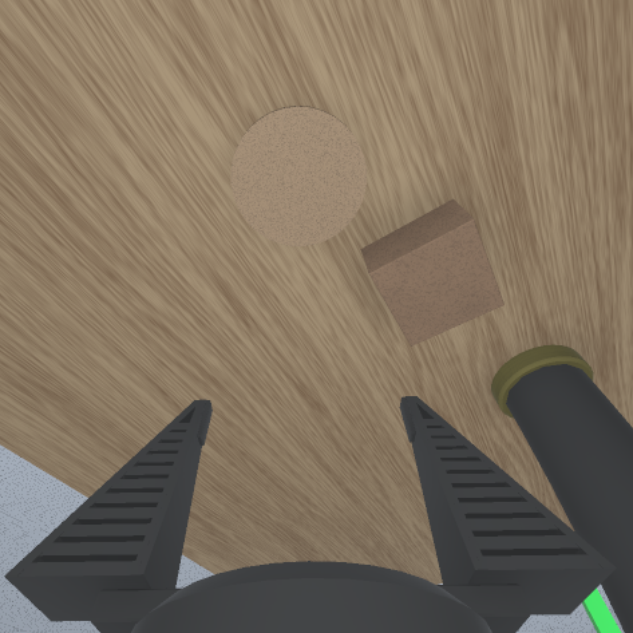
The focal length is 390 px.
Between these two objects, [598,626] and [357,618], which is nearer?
[357,618]

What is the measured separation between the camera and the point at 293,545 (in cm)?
59.4

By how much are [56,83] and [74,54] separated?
2.2cm

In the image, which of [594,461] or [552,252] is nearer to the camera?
[594,461]

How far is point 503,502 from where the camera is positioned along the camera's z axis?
3.75 inches

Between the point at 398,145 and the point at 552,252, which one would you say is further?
the point at 552,252

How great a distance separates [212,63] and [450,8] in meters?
0.141

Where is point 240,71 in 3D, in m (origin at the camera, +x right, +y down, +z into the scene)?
(-0.047, -0.149, 0.239)

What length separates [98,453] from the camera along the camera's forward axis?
1.452 ft

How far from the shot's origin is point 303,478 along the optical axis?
0.491 m

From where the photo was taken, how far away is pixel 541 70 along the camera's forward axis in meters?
0.250

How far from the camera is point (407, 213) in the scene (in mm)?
298

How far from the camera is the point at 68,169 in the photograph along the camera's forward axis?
26.5cm

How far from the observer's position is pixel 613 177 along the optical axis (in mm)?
291

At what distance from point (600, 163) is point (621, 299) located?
0.135 metres

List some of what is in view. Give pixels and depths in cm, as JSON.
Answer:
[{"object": "box", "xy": [434, 273], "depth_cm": 28.1}]

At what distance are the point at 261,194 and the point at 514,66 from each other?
0.177m

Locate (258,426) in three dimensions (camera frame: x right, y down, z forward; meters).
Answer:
(-0.065, 0.123, 0.429)
